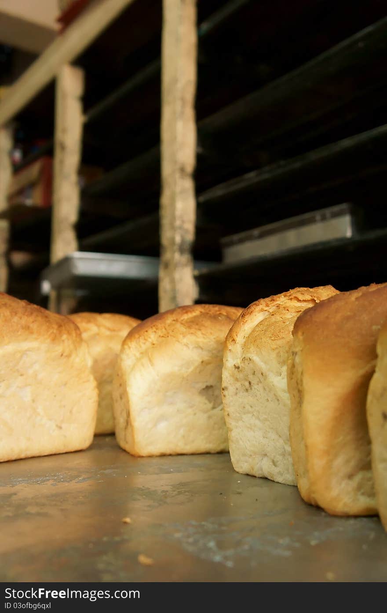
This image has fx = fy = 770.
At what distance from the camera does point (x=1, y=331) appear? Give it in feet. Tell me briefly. The image puts point (x=1, y=331) at a depth of 3.9 feet.
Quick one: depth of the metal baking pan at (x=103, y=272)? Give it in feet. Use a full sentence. The camera is separated from the metal baking pan at (x=103, y=272) by 6.2 feet.
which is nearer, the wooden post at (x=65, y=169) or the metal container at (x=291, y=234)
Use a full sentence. Measured from the camera, the closer of the wooden post at (x=65, y=169) and the metal container at (x=291, y=234) is the metal container.
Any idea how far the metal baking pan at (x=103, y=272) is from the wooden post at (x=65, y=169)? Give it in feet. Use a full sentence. Taking depth into account, the metal baking pan at (x=103, y=272) and the wooden post at (x=65, y=169) are 2.2 feet apart.
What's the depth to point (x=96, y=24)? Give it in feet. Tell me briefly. The camera sees point (x=96, y=24) at a depth of 7.4 feet.
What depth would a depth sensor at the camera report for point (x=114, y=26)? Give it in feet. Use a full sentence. From the look of it, point (x=114, y=26) is 7.2 feet from the camera.
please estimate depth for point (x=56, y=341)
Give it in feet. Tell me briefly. The depth at point (x=56, y=341) is 4.1 feet.
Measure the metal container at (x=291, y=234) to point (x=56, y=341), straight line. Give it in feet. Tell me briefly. Straight-line distance, the metal container at (x=291, y=234) to point (x=56, y=341): 2.0 feet.
